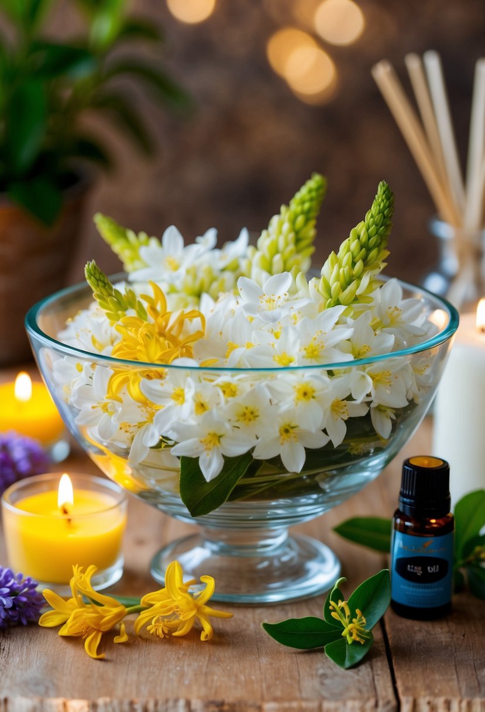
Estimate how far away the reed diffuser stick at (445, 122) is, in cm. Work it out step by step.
Endpoints: (430, 50), (463, 212)
True size ≈ 10.3 cm
Size in pixels = sqrt((463 - 430)^2 + (212 - 50)^2) = 165 px
Focal length ≈ 1690 px
Depth = focal length * true size / size in pixels = 1690 * 10.3 / 165 = 105.5 cm
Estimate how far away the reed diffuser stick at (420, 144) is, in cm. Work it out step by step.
Endpoints: (378, 62), (459, 228)
True size ≈ 11.3 cm
Size in pixels = sqrt((459 - 378)^2 + (228 - 62)^2) = 185 px
Depth = focal length * true size / size in pixels = 1690 * 11.3 / 185 = 103.2 cm
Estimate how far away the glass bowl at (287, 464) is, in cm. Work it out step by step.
Endpoints: (24, 324), (459, 324)
True size ≈ 19.9 cm
Size in pixels = 459 - 24 = 435 px
Depth = focal length * true size / size in pixels = 1690 * 19.9 / 435 = 77.3 cm
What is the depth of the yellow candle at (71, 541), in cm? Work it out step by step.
Endpoints: (2, 522), (126, 522)
True size ≈ 6.0 cm
Size in pixels = 126 - 2 = 124 px
Depth = focal length * true size / size in pixels = 1690 * 6.0 / 124 = 81.8 cm
